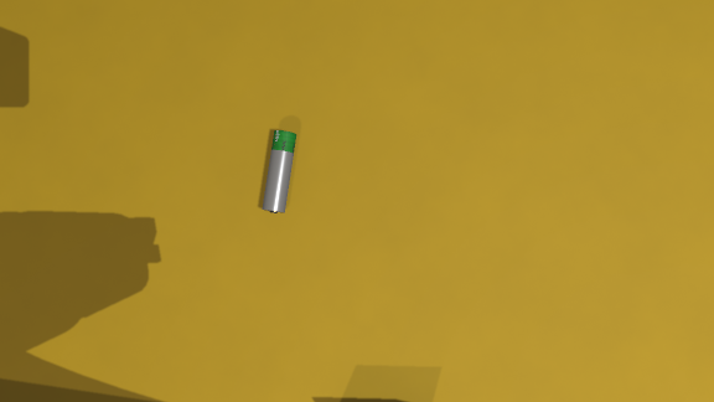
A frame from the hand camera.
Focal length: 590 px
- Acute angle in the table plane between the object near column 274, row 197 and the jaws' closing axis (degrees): 83°
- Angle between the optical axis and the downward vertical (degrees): 5°
